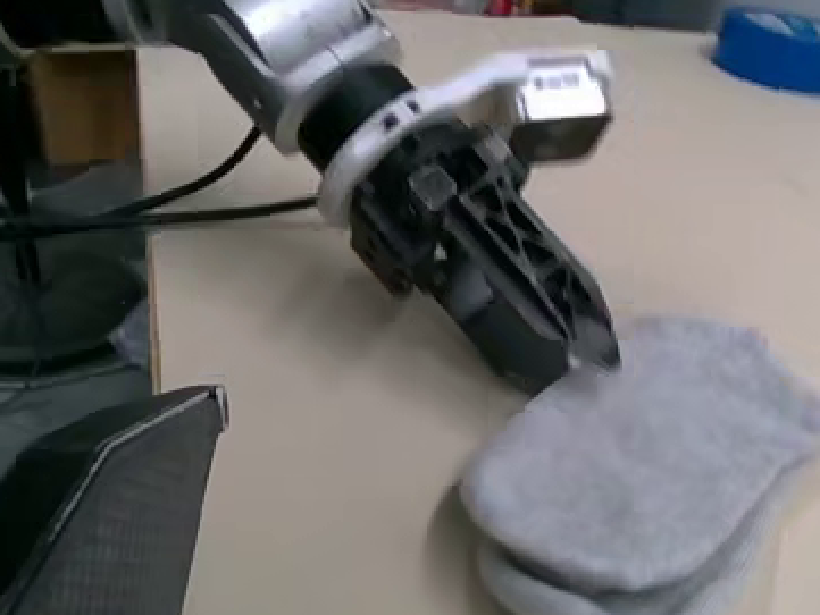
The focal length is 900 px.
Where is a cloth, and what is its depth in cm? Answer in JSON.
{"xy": [621, 500], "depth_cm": 24.7}
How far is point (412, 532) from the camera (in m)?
0.256
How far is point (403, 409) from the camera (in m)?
0.307
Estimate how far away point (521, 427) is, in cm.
27.0
